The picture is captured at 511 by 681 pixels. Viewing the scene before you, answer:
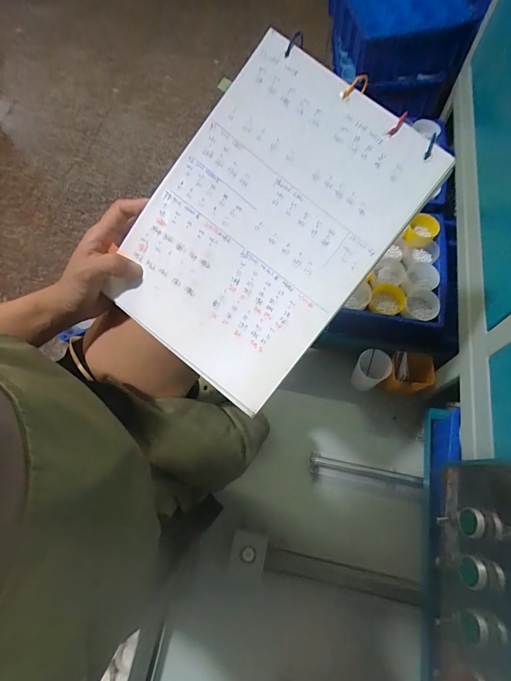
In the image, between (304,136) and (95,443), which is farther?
(304,136)

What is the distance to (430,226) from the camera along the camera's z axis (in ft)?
2.416

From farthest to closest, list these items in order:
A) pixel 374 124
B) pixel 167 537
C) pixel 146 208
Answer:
pixel 167 537 > pixel 146 208 > pixel 374 124

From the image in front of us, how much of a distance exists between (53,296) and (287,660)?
64.3cm

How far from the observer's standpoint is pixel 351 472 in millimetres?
687

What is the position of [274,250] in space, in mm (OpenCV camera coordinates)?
(18, -84, 335)

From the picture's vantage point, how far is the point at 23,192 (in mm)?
1587

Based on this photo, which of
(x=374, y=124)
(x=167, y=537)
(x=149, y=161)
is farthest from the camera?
(x=149, y=161)

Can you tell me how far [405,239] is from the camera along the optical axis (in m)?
0.723

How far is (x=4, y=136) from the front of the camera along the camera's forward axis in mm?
1721

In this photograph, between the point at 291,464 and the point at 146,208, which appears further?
the point at 291,464

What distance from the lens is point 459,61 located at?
82.5 cm

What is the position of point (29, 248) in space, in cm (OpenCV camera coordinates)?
(-96.5, -39.2, 151.6)

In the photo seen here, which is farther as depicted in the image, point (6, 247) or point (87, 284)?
point (6, 247)

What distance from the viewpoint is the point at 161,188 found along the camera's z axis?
13.19 inches

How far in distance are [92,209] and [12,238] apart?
0.368 meters

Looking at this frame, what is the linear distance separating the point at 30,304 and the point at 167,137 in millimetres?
1684

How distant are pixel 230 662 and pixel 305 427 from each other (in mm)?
400

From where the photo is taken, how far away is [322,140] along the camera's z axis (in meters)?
0.318

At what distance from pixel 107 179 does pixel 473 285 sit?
160.4cm

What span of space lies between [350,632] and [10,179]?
6.648 ft

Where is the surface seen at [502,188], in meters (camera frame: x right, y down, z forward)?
(0.476, -0.294, 0.687)

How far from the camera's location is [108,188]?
5.374 feet
